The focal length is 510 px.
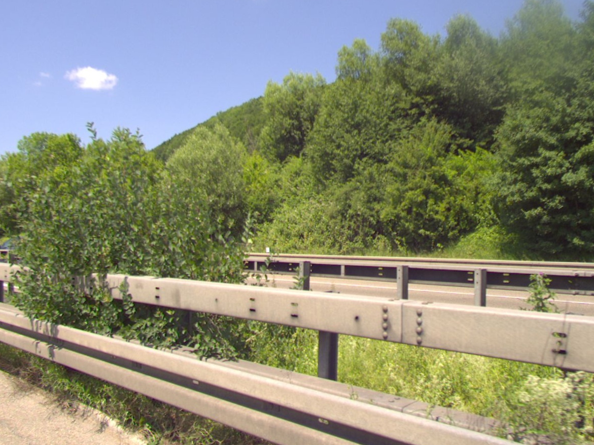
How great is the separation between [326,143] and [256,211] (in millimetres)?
29056

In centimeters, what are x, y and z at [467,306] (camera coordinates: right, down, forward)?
(378, 180, 1105)

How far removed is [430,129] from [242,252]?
2352cm

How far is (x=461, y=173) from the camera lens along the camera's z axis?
27674mm

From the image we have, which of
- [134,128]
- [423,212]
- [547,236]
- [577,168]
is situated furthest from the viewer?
[423,212]

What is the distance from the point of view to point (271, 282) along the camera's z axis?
5098 mm

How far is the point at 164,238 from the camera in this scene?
411 cm

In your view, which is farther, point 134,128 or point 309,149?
point 309,149

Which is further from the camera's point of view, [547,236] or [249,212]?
[547,236]

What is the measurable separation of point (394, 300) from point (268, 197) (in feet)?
90.9

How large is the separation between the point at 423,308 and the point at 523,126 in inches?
532

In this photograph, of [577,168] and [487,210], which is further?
[487,210]

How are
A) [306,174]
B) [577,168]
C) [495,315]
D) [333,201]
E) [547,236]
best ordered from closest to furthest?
[495,315] < [577,168] < [547,236] < [333,201] < [306,174]

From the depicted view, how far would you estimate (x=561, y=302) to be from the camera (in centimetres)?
353

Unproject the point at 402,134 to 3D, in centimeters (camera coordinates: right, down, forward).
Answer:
(655, -529, 3117)

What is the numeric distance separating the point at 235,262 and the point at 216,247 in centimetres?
39

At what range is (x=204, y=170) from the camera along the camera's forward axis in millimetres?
35031

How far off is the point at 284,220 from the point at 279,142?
13.1 metres

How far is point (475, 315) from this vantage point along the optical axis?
9.52 meters

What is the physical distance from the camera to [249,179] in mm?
37763

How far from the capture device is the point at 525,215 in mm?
21532

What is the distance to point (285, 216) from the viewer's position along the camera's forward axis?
36430 mm

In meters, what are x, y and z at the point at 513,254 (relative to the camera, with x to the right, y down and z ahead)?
(9.87, 1.43, 22.78)
